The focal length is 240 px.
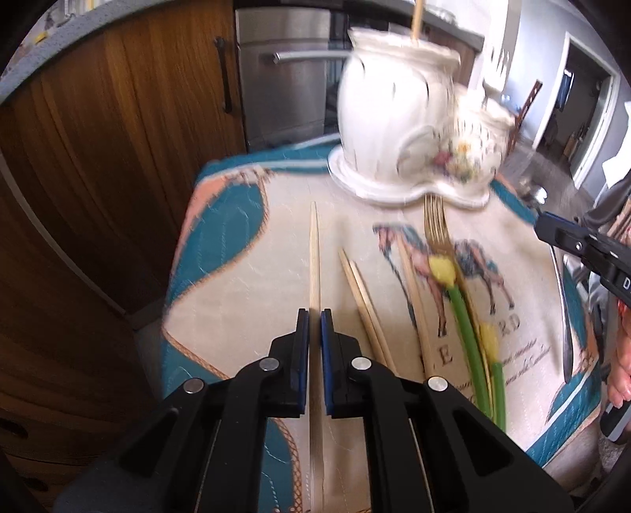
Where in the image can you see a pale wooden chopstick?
(314, 253)

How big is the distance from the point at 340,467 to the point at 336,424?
0.091 feet

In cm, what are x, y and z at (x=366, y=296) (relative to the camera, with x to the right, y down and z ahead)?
(3.7, 2.6, 16.3)

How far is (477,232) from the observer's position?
0.672 feet

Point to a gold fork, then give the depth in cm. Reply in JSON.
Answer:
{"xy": [434, 221], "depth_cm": 20.8}

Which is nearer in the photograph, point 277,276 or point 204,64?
point 277,276

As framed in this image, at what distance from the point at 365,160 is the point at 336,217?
0.177 ft

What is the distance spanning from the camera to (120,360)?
1.356 ft

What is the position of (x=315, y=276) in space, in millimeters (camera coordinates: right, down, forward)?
(2, 10, 142)

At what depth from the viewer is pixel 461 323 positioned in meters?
0.147

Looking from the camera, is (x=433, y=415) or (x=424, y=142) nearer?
(x=433, y=415)

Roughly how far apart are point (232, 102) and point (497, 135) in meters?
0.413

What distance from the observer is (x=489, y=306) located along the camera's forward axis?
0.158 metres

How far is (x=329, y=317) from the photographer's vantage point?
0.111 metres

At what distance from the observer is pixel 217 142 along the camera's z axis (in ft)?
1.318

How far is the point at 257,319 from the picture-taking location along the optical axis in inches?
5.91

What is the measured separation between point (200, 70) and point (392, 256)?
0.405 m

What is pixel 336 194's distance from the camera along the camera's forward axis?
220 mm

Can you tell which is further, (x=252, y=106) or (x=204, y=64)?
(x=252, y=106)
